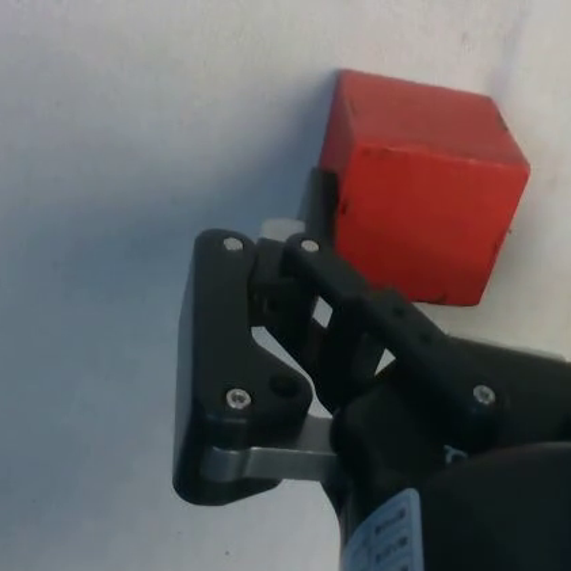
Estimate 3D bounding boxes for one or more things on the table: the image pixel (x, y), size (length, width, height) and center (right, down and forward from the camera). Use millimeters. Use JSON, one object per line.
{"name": "red cube", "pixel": [431, 181], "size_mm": [49, 46, 60], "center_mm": [36, -32, 249]}

